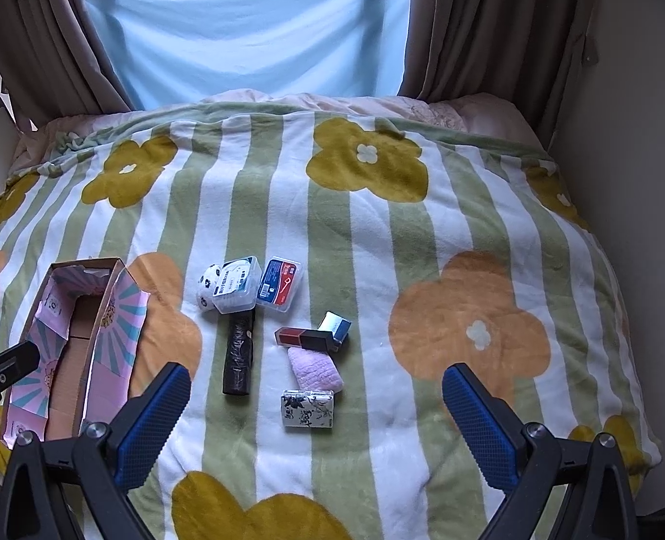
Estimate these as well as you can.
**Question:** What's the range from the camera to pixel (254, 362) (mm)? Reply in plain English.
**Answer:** As far as I can tell, pixel (254, 362) is 388 millimetres from the camera.

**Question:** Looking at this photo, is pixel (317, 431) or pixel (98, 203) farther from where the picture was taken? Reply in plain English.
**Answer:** Seen from the camera, of pixel (317, 431) and pixel (98, 203) the further one is pixel (98, 203).

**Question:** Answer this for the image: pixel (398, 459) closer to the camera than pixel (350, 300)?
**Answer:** yes

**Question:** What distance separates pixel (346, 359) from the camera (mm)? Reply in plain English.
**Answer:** The photo places pixel (346, 359) at a depth of 401 millimetres.

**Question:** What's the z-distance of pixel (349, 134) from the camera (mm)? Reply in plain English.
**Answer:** The distance from the camera to pixel (349, 134) is 606 millimetres.

